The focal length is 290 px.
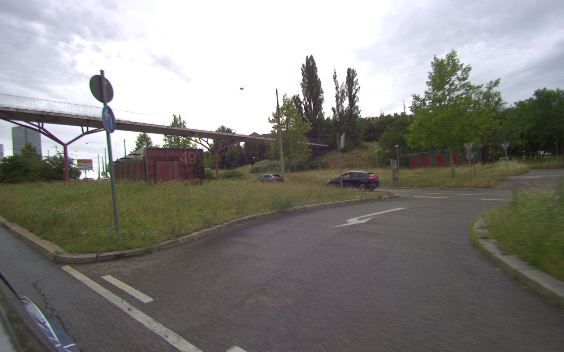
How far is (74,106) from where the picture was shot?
104 feet

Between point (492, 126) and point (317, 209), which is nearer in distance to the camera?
point (317, 209)

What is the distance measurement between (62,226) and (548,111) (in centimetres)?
5964

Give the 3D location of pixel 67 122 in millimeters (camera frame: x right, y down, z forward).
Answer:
(-23140, -5659, 32293)

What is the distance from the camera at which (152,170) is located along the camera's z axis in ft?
66.3

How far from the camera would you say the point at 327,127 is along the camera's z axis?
68774 mm

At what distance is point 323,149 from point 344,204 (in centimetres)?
5585

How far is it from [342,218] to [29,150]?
91.0m

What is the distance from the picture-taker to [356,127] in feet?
209

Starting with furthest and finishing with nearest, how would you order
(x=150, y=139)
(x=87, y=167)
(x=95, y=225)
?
(x=150, y=139) > (x=87, y=167) > (x=95, y=225)

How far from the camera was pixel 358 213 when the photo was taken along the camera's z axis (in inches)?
408

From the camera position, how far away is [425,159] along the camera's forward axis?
41.4 metres

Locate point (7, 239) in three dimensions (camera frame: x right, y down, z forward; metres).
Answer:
(-7.11, 1.65, 7.72)

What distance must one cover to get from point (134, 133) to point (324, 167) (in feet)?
115

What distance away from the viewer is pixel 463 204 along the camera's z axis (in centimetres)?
1204

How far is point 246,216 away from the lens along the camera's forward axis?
32.2 feet

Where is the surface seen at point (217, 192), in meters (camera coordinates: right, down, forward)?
(-3.07, 0.87, 14.90)

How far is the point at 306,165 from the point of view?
65164 millimetres

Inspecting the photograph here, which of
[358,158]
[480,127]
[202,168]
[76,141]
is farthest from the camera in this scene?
[358,158]

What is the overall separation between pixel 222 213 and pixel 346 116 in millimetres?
73723

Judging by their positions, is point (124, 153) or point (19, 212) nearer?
point (19, 212)

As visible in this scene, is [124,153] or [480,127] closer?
[480,127]

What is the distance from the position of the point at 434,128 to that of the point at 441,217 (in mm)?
21596
